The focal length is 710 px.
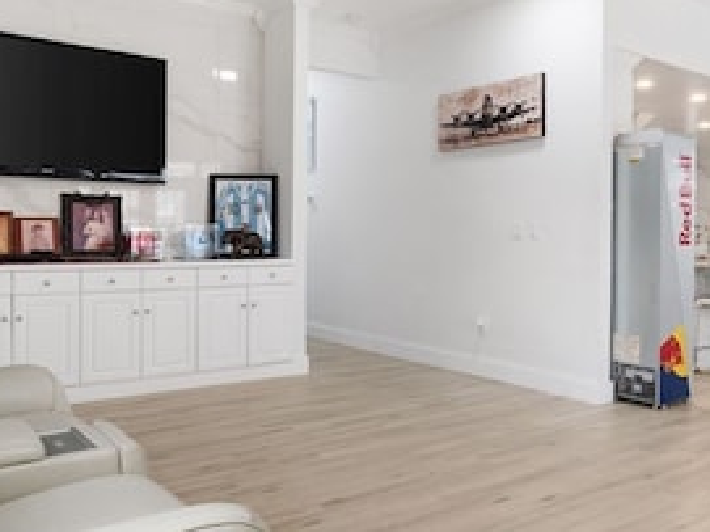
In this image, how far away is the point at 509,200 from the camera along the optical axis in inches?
195

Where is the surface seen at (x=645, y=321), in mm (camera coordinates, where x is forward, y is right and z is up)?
(4227, 1843, -346)

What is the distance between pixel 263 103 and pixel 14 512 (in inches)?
176

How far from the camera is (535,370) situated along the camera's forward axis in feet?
15.5

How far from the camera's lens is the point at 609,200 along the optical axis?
4.32 meters

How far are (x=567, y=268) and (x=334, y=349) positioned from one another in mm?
2678

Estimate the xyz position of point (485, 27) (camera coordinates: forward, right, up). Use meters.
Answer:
(5.13, 1.00, 1.77)

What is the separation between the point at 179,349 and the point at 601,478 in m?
3.06

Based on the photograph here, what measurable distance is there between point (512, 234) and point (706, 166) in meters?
4.96

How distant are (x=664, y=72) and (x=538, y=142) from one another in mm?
1157

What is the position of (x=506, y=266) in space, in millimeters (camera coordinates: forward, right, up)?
(4985, 1119, 2)

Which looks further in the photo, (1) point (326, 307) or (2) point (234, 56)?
(1) point (326, 307)

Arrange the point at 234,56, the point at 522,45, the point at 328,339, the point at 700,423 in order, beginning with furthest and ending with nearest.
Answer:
the point at 328,339 → the point at 234,56 → the point at 522,45 → the point at 700,423

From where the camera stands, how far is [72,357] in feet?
15.5

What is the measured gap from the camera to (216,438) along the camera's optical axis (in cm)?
382

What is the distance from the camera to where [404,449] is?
3.53m

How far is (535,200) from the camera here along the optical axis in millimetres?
4737

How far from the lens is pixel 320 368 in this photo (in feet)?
18.7

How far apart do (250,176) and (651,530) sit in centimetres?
398

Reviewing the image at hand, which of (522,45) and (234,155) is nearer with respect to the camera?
(522,45)

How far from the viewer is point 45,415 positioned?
2.38 metres

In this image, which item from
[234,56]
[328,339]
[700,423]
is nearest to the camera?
[700,423]

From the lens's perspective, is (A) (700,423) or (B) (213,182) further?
(B) (213,182)
